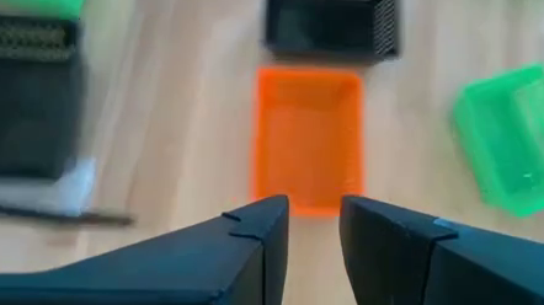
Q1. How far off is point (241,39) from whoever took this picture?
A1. Roughly 49.1 centimetres.

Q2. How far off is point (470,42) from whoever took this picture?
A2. Roughly 51.6 centimetres.

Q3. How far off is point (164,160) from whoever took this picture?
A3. Roughly 45.7 centimetres.

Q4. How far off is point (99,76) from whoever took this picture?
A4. Roughly 31.7 centimetres.

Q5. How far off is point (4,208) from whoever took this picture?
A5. Roughly 27.2 centimetres.

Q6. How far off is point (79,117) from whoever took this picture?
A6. Roughly 30.5 centimetres.

